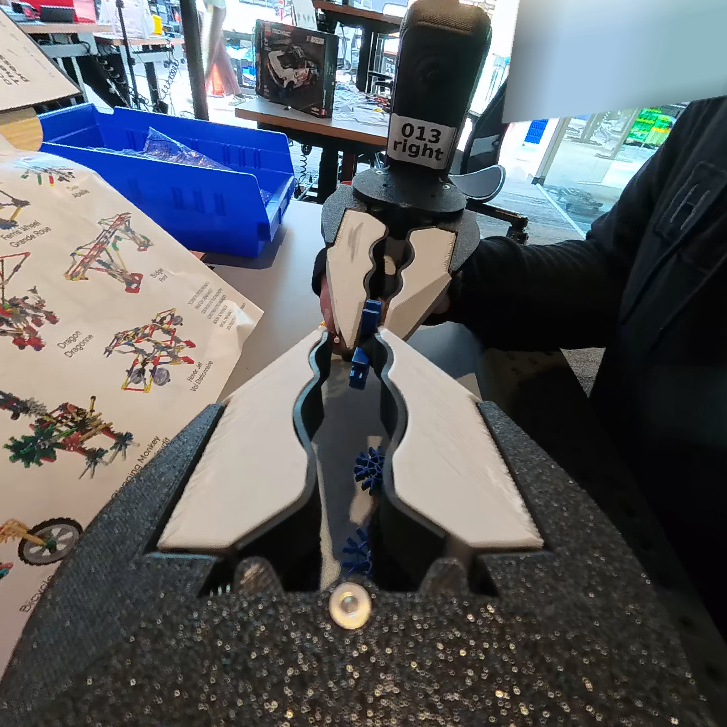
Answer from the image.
[request] What's the difference between how far the grey table at (280, 259) is and how far the blue bin at (185, 188) is from the camera? Give it in mm. Number only.
[reply] 73
[request] What's the difference between how far point (122, 23) is and how far point (121, 119) is from the camera? Give it in mm. Number only.
[reply] 1709
[request] What's the difference between how far point (394, 521) is and how far point (381, 618) is from the camera? Give it in mm. Number only.
[reply] 22
[request] What's the difference between how far point (310, 91) is and how far point (61, 634) is from the camera? Give it in mm. Number only.
[reply] 1455
